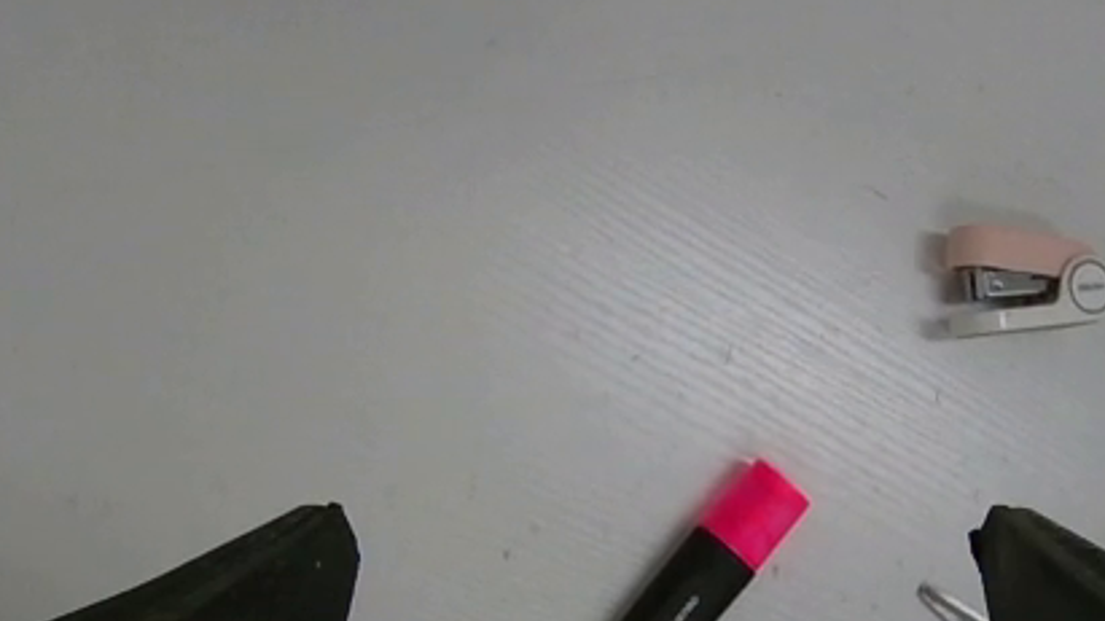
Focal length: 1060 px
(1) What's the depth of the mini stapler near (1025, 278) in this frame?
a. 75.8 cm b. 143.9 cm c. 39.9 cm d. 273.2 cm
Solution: c.
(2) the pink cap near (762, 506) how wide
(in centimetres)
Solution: 2.6 cm
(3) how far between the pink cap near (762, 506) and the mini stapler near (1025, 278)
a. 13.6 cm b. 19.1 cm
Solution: a.
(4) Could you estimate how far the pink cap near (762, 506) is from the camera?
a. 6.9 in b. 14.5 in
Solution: b.
